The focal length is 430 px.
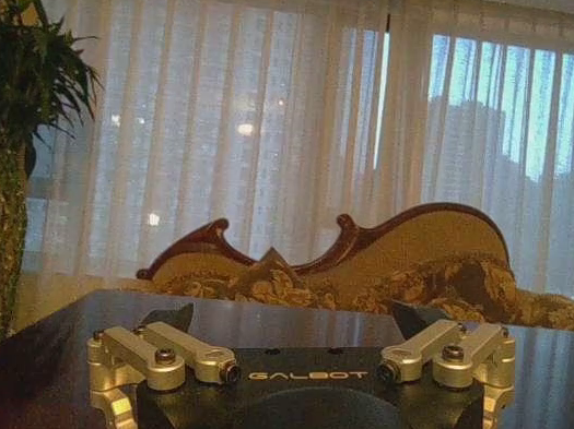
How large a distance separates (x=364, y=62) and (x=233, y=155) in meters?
0.955

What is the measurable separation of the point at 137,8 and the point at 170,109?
1.980 ft

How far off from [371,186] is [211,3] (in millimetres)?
1408

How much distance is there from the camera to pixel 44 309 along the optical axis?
233.0cm

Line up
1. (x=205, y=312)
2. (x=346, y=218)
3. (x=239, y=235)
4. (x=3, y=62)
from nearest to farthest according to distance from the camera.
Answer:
(x=205, y=312), (x=3, y=62), (x=346, y=218), (x=239, y=235)

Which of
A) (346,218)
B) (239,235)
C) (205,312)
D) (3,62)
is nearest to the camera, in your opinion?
(205,312)

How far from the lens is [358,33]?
2.542 meters

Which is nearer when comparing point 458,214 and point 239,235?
point 458,214

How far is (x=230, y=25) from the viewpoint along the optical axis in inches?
96.42

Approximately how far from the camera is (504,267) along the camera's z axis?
1.771 meters

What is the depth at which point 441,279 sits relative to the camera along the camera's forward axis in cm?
172.0

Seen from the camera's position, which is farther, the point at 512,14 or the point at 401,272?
the point at 512,14

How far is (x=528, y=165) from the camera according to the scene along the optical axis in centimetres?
269.7

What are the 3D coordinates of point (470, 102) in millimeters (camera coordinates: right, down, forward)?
(1127, -692, 2661)

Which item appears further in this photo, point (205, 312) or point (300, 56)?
point (300, 56)

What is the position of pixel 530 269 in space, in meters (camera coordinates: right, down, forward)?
(1.511, 0.339, 2.701)

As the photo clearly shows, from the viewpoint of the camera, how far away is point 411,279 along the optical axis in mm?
1732

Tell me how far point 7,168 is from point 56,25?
23.30 inches

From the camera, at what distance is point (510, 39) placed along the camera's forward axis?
2673 millimetres

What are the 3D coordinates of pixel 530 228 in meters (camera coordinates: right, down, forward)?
(1.510, 0.088, 2.700)

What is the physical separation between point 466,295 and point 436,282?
0.393ft

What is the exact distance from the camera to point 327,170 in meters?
2.544

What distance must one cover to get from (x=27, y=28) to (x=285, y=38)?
138.4 cm
